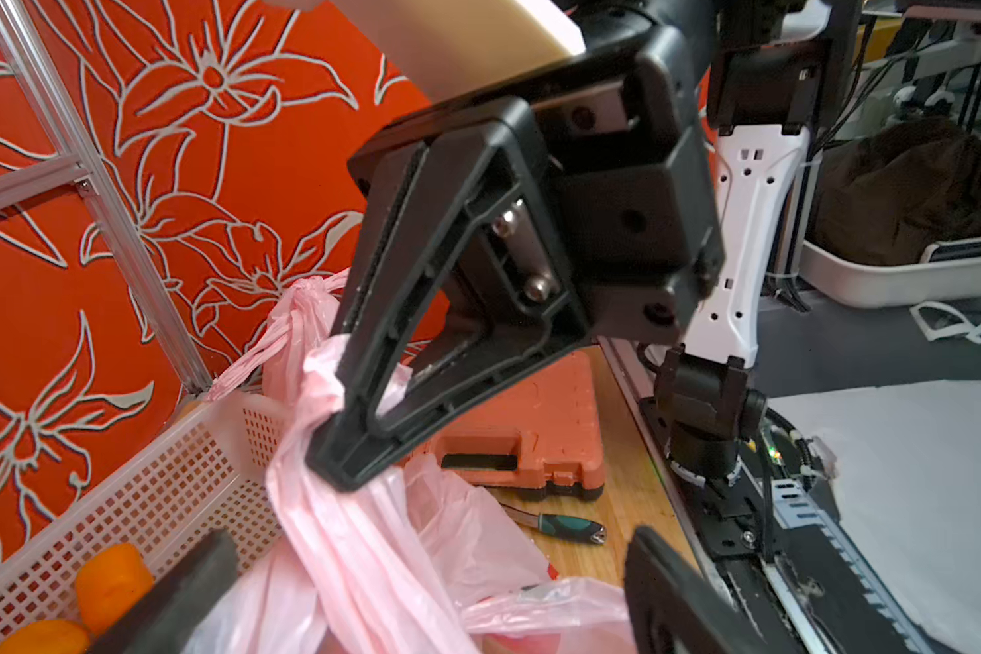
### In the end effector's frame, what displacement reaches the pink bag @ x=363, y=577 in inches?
left: 0.6, down: 0.1 and back: 0.1

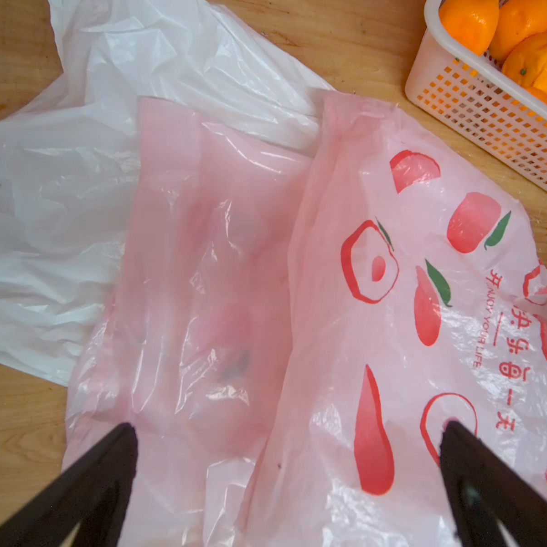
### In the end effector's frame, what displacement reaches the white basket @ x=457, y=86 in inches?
right: 7.1, up: 3.9 and forward: 12.2

